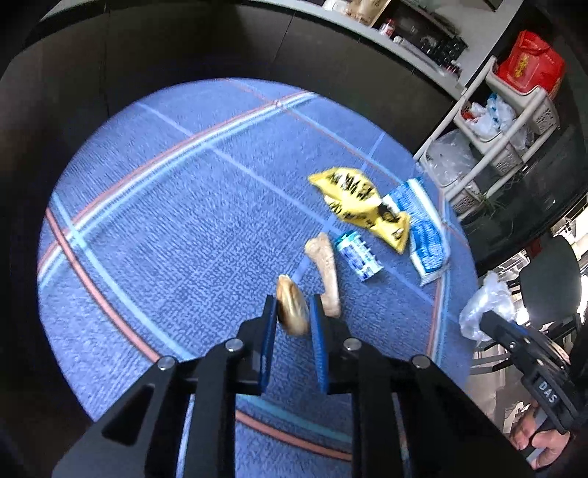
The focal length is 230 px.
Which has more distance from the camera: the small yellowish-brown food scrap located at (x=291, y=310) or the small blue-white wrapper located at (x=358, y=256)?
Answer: Looks like the small blue-white wrapper.
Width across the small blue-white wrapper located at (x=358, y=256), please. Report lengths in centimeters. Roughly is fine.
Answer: About 2 cm, judging by the image.
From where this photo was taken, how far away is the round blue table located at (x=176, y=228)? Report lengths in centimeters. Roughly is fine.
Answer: 15 cm.
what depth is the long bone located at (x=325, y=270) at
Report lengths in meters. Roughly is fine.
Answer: Close to 0.16 m.
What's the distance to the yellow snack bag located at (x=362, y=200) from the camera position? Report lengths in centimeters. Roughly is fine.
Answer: Around 19 cm.
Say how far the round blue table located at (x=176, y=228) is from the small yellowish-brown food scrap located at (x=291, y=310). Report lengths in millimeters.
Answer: Estimated: 101 mm.
